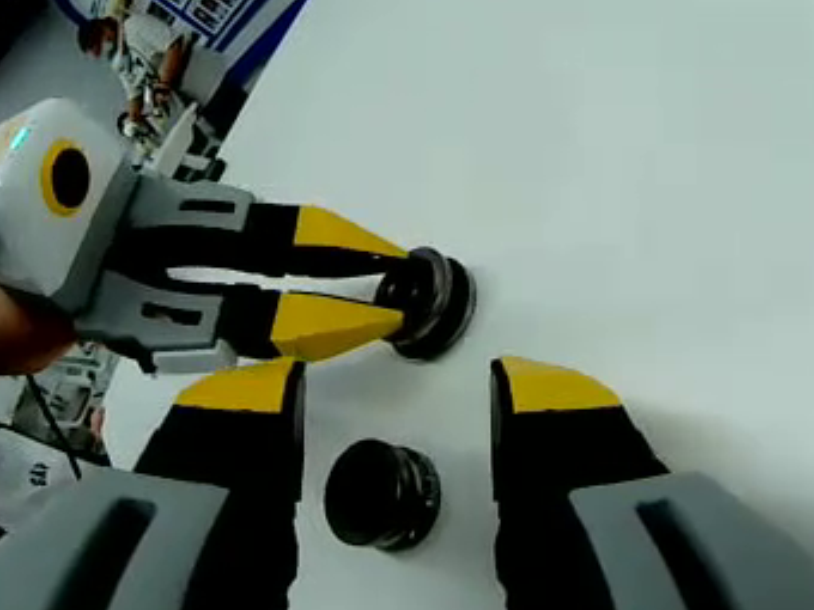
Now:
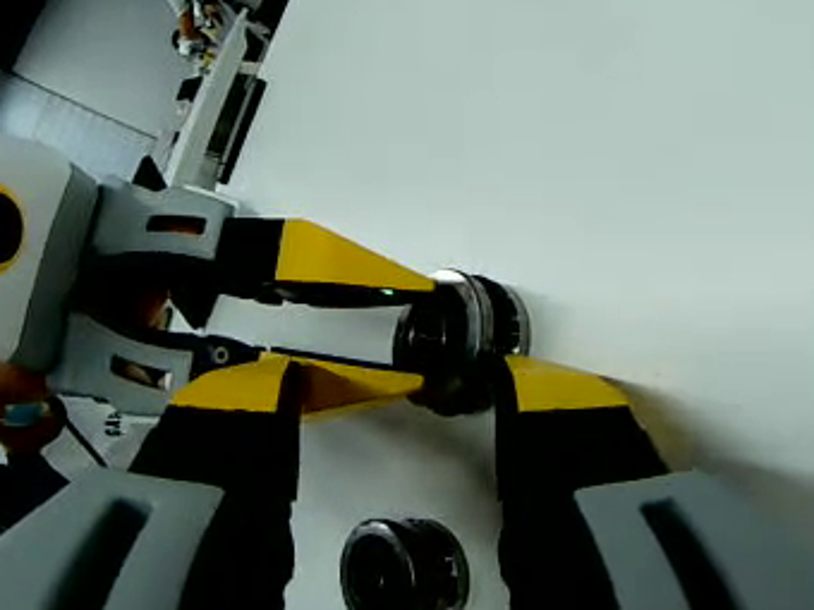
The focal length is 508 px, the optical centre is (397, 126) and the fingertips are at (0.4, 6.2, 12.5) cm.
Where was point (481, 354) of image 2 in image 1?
[442, 310]
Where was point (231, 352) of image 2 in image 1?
[257, 296]
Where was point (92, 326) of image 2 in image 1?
[123, 281]
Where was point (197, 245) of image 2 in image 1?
[227, 220]
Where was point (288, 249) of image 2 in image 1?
[304, 225]
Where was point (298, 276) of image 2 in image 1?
[311, 242]
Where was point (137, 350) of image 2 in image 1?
[168, 297]
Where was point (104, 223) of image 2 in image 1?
[139, 203]
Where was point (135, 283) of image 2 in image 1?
[165, 250]
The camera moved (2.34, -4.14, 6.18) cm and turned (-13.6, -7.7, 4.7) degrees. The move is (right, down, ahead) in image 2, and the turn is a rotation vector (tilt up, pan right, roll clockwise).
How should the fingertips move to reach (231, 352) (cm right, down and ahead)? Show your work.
In image 1: (257, 296)
Lens distortion: noticeable, but triangulation still works here
With the camera's turn undone = (257, 296) rotated by (13.6, 7.7, -4.7) degrees = (342, 174)
Shift in y = 174 - 352 = -178 px
Pixels from centre = 174 - 126 = 48 px
Depth = (focal length * move down - pixels from centre * move ahead) / shift = (508 * (-4.14) - 48 * 6.18) / (-178) = (-2103.12 - 296.64) / (-178) = -2399.76 / (-178) = 13.5 cm
Right of the camera: about -5.0 cm
Down from the camera: about 6.8 cm
From the fingertips = (right, down, depth) - fingertips = (-5.0, 6.8, 13.5) - (0.4, 6.2, 12.5) = (-5.4, 0.6, 1.0) cm
Would the fingertips close on that exact spot? no
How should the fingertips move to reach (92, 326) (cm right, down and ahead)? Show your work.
In image 1: (123, 281)
Lens distortion: too large to triangulate
Estimated depth: about 13.3 cm
Right of the camera: about -9.8 cm
Down from the camera: about 6.5 cm
From the fingertips = (right, down, depth) - fingertips = (-9.8, 6.5, 13.3) - (0.4, 6.2, 12.5) = (-10.2, 0.3, 0.8) cm
Would the fingertips close on that exact spot? no
